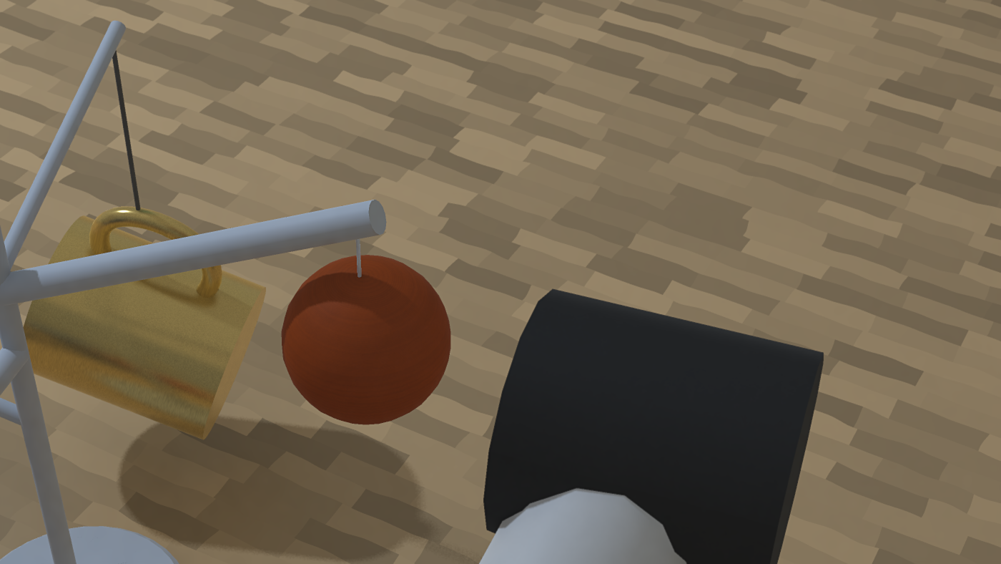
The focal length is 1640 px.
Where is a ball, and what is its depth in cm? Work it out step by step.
Location: (366, 340)
Edge pixels: (306, 280), (425, 399)
Size in pixels = sqrt((425 - 306)^2 + (399 - 280)^2) = 168 px
Physical size: about 6.5 cm
Depth = focal length * physical size / size in pixels = 1640 * 6.5 / 168 = 63.5 cm
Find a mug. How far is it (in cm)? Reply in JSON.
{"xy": [146, 328], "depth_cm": 81.5}
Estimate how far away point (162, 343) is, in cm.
81.6
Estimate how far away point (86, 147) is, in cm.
112.6
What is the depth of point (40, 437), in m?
0.727
